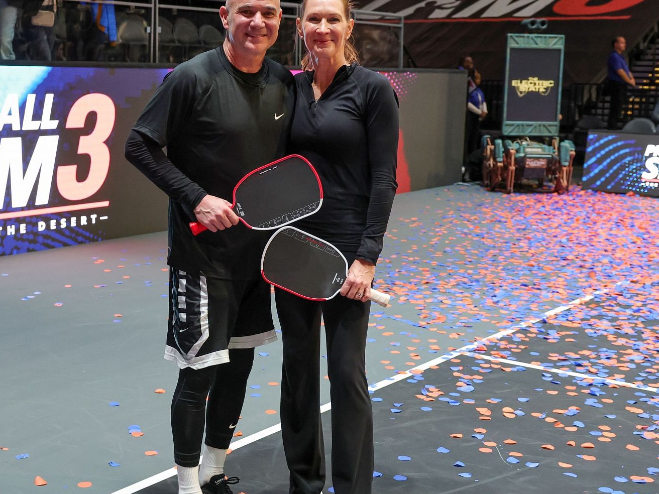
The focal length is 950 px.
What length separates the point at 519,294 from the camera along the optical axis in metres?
7.31

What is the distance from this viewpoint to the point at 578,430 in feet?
14.9

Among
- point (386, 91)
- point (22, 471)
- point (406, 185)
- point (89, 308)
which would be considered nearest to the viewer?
point (386, 91)

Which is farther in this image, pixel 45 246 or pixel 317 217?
pixel 45 246

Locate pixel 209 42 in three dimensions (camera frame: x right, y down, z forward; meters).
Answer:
(-1.25, -2.14, 9.81)

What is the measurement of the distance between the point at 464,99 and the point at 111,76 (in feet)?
22.0

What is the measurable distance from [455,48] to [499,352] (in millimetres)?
15257

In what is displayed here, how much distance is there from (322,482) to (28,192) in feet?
17.7

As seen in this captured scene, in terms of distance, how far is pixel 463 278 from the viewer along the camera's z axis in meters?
7.81

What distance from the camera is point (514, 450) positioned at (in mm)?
4258

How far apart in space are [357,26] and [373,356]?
278 inches

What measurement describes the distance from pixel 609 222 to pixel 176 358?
8458 millimetres

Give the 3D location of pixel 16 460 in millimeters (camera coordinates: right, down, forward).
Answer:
(-1307, 891, 3901)

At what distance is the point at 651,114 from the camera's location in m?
15.5

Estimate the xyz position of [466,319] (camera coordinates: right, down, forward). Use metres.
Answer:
(0.94, 0.49, 6.57)

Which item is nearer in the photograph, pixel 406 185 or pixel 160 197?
pixel 160 197

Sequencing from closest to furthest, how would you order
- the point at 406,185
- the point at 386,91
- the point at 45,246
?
the point at 386,91 → the point at 45,246 → the point at 406,185

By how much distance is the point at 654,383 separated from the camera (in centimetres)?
528

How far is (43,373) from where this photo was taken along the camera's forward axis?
5.03 metres

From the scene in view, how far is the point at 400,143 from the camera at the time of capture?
42.9 ft

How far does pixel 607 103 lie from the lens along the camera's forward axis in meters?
17.5

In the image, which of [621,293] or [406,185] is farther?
[406,185]

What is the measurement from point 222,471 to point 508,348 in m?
2.81
